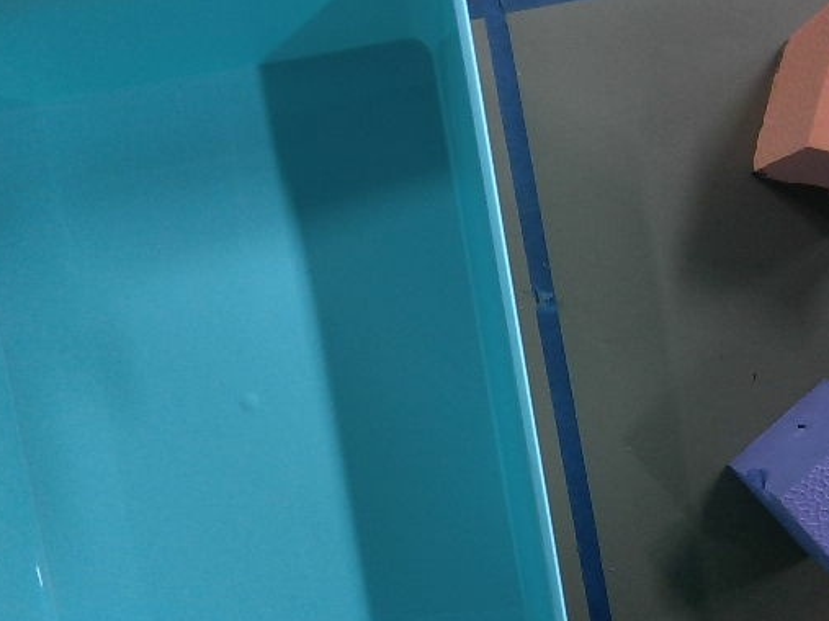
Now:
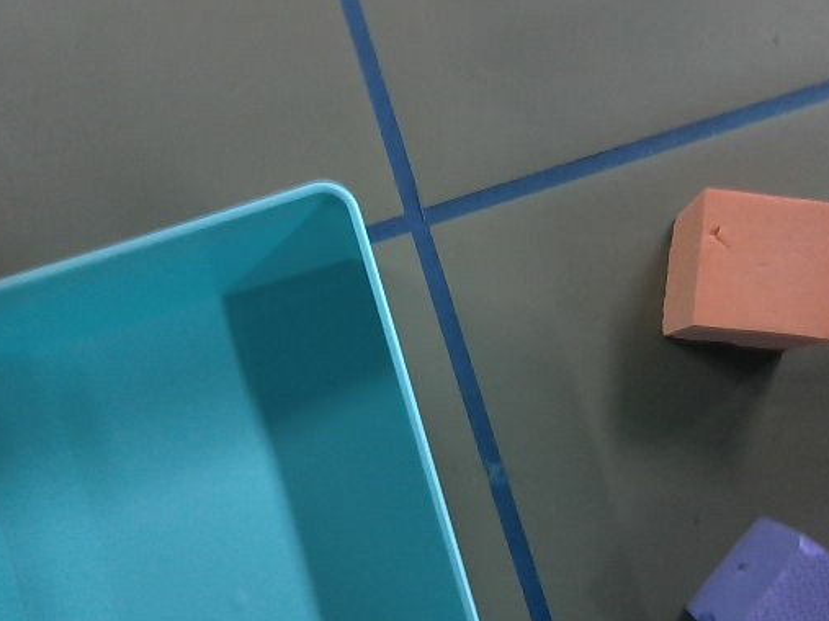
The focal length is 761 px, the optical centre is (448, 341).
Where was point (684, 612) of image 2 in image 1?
[726, 468]
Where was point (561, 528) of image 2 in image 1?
[609, 369]
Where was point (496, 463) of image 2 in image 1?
[546, 289]
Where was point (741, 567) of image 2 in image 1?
[800, 427]
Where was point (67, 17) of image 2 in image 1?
out of view
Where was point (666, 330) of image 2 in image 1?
[759, 164]
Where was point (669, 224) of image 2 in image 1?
[779, 46]
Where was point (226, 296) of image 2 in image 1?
[264, 65]
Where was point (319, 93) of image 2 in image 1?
out of view
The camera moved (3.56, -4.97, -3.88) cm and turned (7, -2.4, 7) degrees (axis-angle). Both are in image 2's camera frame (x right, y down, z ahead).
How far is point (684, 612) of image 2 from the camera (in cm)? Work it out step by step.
Same point in image 1: (726, 468)
Lens distortion: small
Corrected for the turn = (726, 468) rotated by (-7, 2.4, -7) degrees = (790, 530)
Shift in x = 790 − 684 = 106 px
Pixels from centre = 790 − 448 = 342 px
Depth = (focal length × move right − pixels from centre × move ahead) ÷ shift = (761 × 3.56 − 342 × (-3.88)) ÷ 106 = (2709.16 − (-1326.96)) ÷ 106 = 4036.12 ÷ 106 = 38.1 cm
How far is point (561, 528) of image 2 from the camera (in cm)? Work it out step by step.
Same point in image 1: (609, 369)
Lens distortion: small
Corrected for the turn = (609, 369) rotated by (-7, 2.4, -7) degrees = (652, 441)
Shift in x = 652 − 561 = 91 px
Pixels from centre = 652 − 448 = 204 px
Depth = (focal length × move right − pixels from centre × move ahead) ÷ shift = (761 × 3.56 − 204 × (-3.88)) ÷ 91 = (2709.16 − (-791.52)) ÷ 91 = 3500.68 ÷ 91 = 38.5 cm
